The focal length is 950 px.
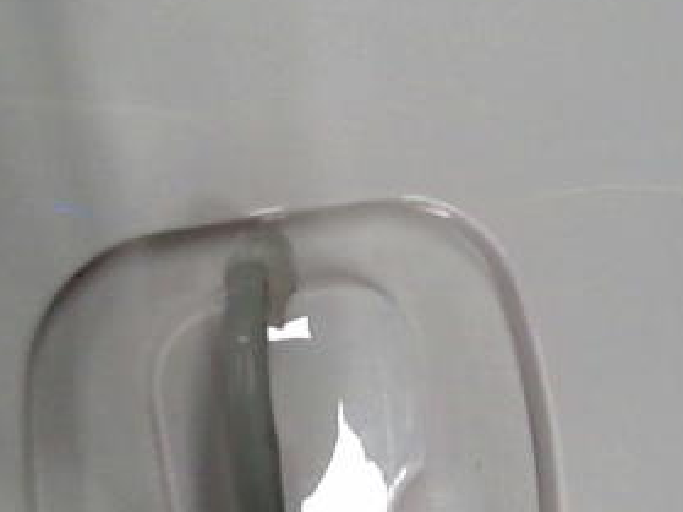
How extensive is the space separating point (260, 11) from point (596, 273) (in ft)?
0.256

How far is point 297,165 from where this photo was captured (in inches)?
6.40

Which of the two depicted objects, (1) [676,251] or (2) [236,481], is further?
(1) [676,251]

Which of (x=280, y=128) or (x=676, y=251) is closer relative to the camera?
(x=280, y=128)

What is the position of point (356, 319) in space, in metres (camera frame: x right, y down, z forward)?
(0.003, 0.011, 0.165)

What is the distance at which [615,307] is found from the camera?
181 millimetres

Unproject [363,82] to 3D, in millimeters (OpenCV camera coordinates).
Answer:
(4, -30, 164)

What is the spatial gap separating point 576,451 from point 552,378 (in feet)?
0.053

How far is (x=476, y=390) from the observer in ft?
0.564

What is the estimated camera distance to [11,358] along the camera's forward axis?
6.07 inches

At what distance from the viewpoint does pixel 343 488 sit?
0.169 meters

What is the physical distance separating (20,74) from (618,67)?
0.104 metres

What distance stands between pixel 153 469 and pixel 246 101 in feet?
0.209

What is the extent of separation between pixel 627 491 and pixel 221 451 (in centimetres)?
8.3

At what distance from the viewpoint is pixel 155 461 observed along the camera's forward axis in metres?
0.159

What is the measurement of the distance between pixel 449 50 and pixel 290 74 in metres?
0.029

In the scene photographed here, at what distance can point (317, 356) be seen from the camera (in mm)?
164

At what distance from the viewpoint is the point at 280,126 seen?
16.1 centimetres

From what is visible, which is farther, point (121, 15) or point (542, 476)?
point (542, 476)

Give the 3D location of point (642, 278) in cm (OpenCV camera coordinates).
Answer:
(5.8, 0.4, 18.2)

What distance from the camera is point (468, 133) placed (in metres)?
0.170
